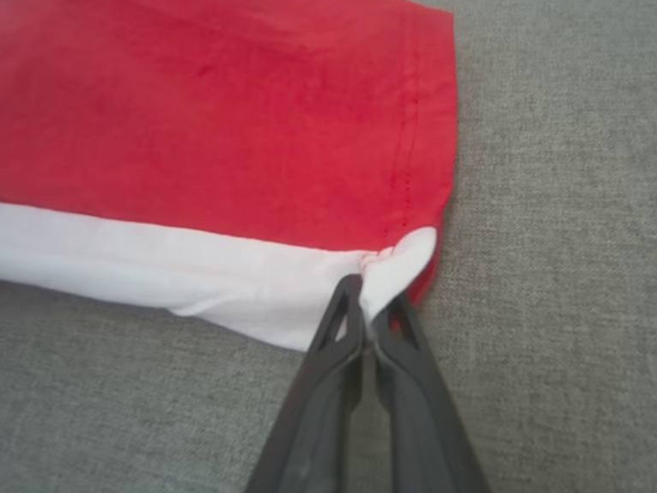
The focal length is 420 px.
Query: I'm wondering how far the red garment located at <178, 106> is from pixel <75, 121>.
1. 5.0 cm
2. 3.0 cm
Result: 2. 3.0 cm
Query: I'm wondering how far pixel <304, 92> is from pixel <235, 0>.
1. 4.1 cm
2. 2.2 cm
Result: 1. 4.1 cm
Query: I'm wondering how far pixel <249, 292> is from pixel <304, 117>.
1. 56.4 cm
2. 6.0 cm
3. 26.7 cm
4. 12.6 cm
Result: 2. 6.0 cm
Query: I'm wondering how far pixel <200, 441> is from pixel <74, 416>.
1. 1.2 cm
2. 0.6 cm
3. 2.3 cm
4. 4.4 cm
Result: 4. 4.4 cm
Query: How far is the red garment located at <178, 106> from me, looking through this camera?
1. 23.9 cm
2. 13.7 cm
3. 41.5 cm
4. 72.2 cm
Result: 2. 13.7 cm
Query: So is pixel <235, 0> further from the camera than 10 cm, would you say?
1. No
2. Yes
Result: 2. Yes
Query: Tell me the distance from the camera to pixel <74, 416>.
1. 6.2 cm
2. 12.7 cm
3. 3.1 cm
4. 25.8 cm
Result: 2. 12.7 cm
